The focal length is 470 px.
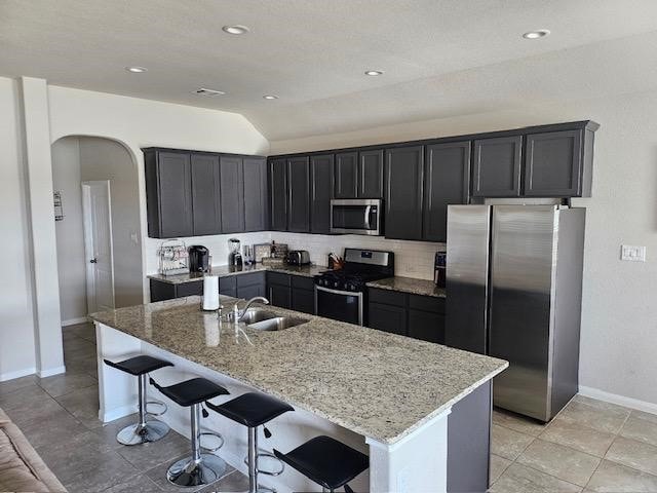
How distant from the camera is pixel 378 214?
511 centimetres

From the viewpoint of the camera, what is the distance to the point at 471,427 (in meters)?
2.45

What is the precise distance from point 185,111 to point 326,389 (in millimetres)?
4561

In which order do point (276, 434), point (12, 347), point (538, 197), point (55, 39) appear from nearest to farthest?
point (276, 434), point (55, 39), point (538, 197), point (12, 347)

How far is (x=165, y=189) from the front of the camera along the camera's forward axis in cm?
530

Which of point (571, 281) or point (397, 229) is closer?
point (571, 281)

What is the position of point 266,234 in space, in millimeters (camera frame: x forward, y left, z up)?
(6734, 882, 168)

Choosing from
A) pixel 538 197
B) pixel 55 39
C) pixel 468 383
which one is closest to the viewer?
pixel 468 383

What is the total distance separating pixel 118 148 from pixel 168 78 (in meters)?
1.86

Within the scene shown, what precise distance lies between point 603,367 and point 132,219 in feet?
16.9

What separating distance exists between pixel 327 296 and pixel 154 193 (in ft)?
7.39

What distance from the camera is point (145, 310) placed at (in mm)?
3697

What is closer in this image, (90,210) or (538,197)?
(538,197)

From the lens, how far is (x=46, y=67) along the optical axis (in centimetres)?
403

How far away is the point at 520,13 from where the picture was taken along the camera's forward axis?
281cm

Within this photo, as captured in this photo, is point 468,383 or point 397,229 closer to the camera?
point 468,383

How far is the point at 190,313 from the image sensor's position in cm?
358

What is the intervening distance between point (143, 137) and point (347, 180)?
7.79ft

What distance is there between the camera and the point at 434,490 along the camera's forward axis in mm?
2100

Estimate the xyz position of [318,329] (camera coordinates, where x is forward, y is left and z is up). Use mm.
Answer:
(3137, 64, -546)

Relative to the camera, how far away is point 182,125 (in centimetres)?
569

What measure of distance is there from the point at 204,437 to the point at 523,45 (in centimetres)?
355

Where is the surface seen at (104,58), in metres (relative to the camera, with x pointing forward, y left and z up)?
(3.74, 1.77, 1.49)
